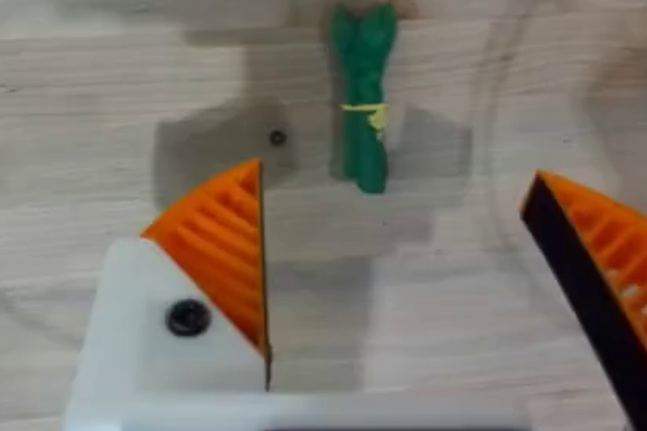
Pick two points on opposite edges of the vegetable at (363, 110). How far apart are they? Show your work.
True span ≈ 9.9 cm
Endpoints: (363, 11), (363, 192)
Span in the image = 192 − 11 = 181 px
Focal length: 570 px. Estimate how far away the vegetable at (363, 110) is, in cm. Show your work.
Distance = focal length × true span / span in the image = 570 × 9.9 / 181 = 31.2 cm
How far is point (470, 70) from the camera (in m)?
0.335
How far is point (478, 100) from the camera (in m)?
0.338
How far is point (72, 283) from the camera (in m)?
0.333
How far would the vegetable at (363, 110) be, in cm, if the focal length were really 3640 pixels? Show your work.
Distance = focal length × true span / span in the image = 3640 × 9.9 / 181 = 199.1 cm
